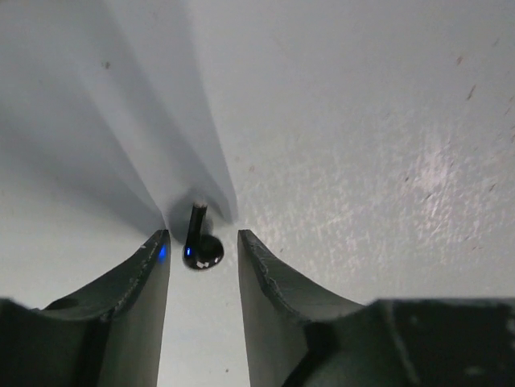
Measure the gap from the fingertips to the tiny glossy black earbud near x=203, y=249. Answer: 6 mm
